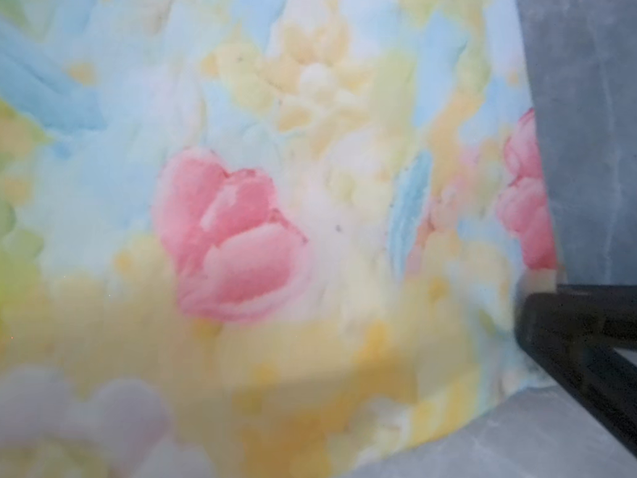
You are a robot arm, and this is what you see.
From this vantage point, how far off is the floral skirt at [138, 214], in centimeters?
approx. 8 centimeters
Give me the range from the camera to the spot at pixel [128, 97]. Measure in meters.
approx. 0.08 meters
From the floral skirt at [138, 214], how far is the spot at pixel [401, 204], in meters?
approx. 0.06 meters
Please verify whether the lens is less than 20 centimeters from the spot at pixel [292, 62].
yes
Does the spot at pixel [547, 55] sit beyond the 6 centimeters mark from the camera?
yes
